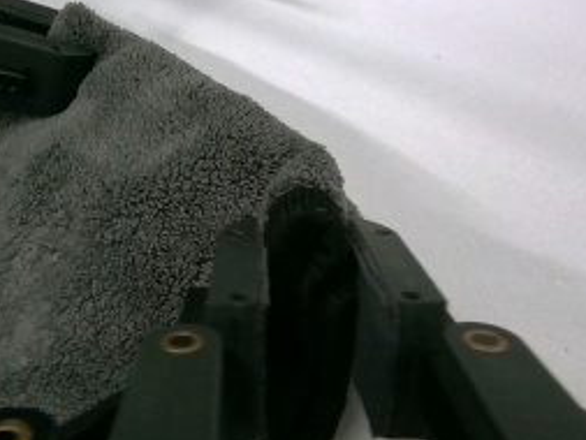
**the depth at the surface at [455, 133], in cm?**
Estimated at 12.4cm.

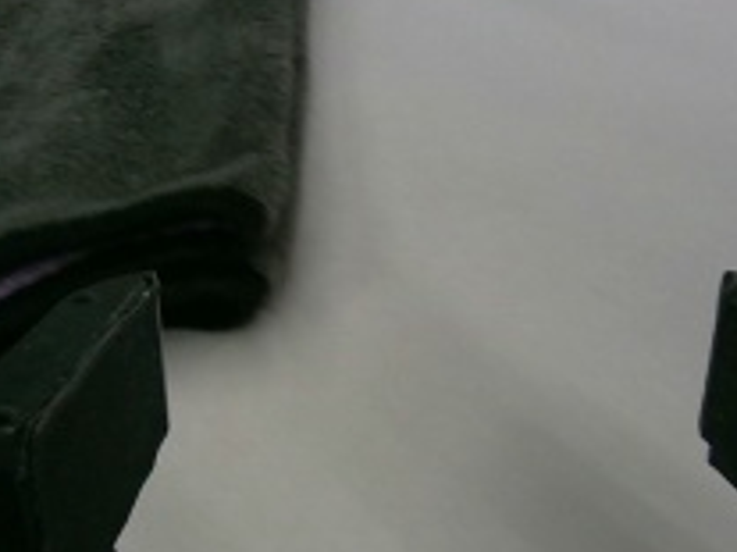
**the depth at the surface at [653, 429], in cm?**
Estimated at 14.7cm.

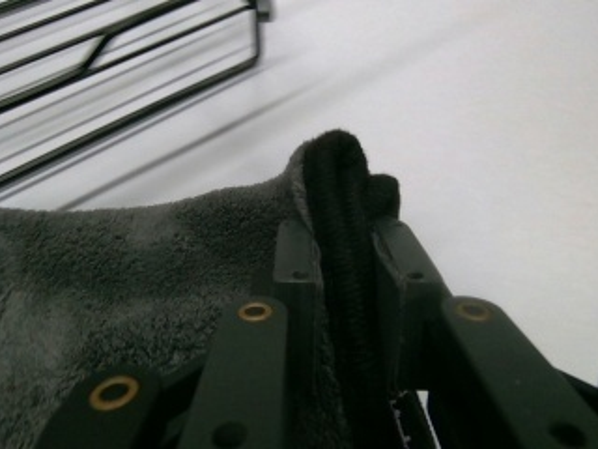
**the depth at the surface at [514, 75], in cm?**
Estimated at 20.0cm.

